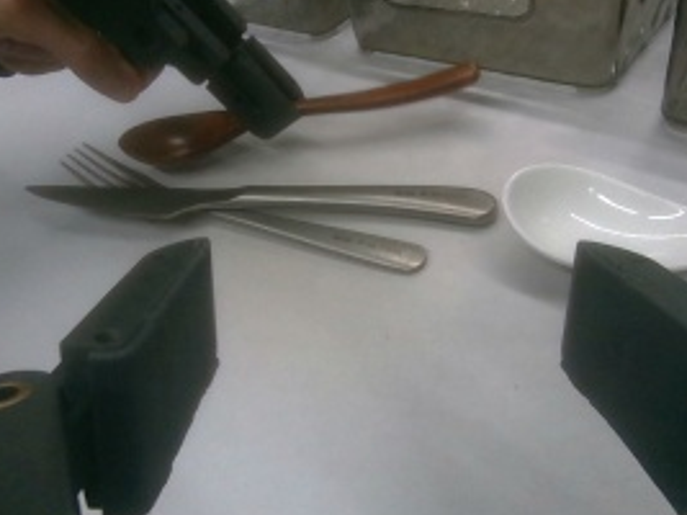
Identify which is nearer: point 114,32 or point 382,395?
point 382,395

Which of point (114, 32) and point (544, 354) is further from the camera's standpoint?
point (114, 32)

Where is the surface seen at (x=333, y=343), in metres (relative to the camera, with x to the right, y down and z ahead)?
(-0.004, 0.029, 0.193)

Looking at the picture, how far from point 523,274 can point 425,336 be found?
4.0 cm

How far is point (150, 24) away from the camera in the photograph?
0.673 feet

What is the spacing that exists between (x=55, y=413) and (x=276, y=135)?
240 millimetres

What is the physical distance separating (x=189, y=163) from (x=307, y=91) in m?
0.078

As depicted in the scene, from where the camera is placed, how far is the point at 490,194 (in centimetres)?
21.5

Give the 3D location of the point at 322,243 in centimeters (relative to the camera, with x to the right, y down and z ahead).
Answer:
(-0.8, -0.6, 22.2)

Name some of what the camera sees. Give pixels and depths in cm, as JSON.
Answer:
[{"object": "white ceramic soup spoon", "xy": [631, 220], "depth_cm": 18.6}]

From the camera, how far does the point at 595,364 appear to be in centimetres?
9.0

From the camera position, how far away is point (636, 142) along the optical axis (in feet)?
0.717

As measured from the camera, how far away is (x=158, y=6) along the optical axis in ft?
0.675

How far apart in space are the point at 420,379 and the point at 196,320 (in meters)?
0.103

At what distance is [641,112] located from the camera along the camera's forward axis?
229mm

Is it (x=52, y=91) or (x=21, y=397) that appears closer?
(x=21, y=397)

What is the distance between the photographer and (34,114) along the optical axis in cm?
38.5

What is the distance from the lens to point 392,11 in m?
0.286
